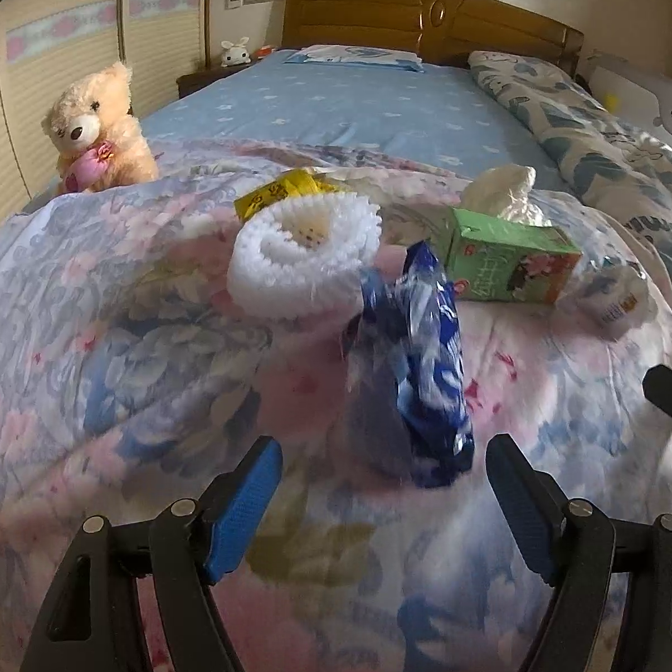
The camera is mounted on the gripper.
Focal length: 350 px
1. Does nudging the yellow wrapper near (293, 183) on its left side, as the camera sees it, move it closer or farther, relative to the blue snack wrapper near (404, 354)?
closer
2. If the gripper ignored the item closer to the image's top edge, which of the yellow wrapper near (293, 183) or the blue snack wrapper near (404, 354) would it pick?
the blue snack wrapper
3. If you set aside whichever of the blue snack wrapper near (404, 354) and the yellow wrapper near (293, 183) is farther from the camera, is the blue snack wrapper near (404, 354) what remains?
yes
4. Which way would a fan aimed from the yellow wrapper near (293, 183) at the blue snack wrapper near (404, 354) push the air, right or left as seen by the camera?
right
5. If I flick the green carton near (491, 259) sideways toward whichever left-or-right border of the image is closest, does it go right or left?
right
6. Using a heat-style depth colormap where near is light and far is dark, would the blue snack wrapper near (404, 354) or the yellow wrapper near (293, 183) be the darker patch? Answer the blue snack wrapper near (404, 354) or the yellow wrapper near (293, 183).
the yellow wrapper
